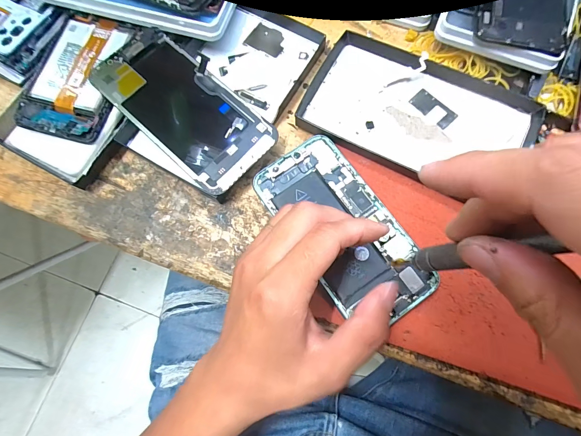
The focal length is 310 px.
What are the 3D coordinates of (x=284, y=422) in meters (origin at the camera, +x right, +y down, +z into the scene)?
(-0.007, 0.222, 0.340)

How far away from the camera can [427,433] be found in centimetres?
33.0

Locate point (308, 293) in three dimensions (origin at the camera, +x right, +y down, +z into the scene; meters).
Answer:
(0.010, 0.041, 0.168)

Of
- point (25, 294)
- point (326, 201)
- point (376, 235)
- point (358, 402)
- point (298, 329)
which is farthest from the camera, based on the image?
point (25, 294)

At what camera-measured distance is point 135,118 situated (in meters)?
0.251

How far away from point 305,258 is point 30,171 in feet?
0.813

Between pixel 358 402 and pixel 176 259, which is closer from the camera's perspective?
pixel 176 259

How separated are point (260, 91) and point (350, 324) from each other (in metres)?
0.210

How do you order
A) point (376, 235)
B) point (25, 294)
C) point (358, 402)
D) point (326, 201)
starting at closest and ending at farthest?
point (376, 235) → point (326, 201) → point (358, 402) → point (25, 294)

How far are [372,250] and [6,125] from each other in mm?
312

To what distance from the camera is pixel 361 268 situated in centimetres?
23.1

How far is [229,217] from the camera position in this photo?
10.02 inches

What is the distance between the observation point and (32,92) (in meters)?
0.253

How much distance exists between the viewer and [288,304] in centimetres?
16.4

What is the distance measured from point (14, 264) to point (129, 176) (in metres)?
0.919

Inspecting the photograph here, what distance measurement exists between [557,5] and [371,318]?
29.7 cm

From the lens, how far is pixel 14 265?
0.890m

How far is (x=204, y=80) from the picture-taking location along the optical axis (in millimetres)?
260

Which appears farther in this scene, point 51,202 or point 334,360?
point 51,202

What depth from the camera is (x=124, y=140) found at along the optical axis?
0.255 meters

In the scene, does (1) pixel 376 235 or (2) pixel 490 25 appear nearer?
(1) pixel 376 235

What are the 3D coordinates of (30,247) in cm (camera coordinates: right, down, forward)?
(-77.8, 8.7, 93.7)

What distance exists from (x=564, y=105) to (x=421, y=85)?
4.79 inches
